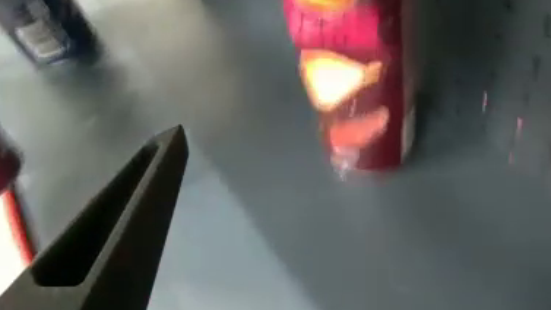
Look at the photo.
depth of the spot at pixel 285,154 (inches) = 14.0
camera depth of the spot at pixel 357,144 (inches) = 12.2
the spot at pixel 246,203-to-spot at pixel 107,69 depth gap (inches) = 4.6
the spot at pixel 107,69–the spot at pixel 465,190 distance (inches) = 13.1
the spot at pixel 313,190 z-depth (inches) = 13.1
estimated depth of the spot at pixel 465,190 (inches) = 12.0
